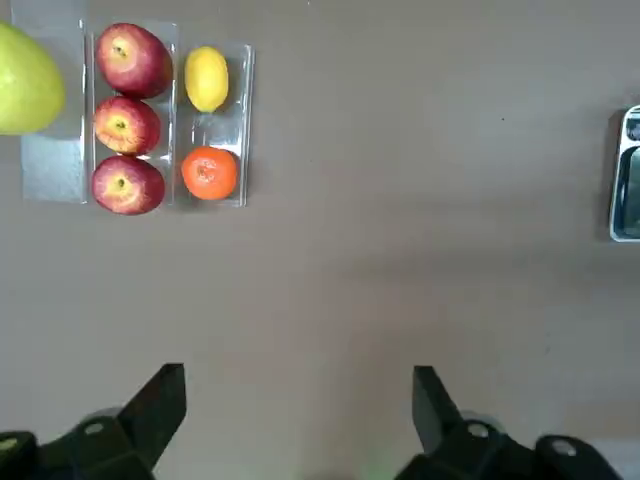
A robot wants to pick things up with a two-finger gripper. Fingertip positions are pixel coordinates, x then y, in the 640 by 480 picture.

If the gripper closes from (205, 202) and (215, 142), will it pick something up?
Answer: Yes

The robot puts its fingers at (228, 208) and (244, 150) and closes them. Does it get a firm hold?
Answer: No

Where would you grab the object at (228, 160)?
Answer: [[209, 141], [214, 204]]

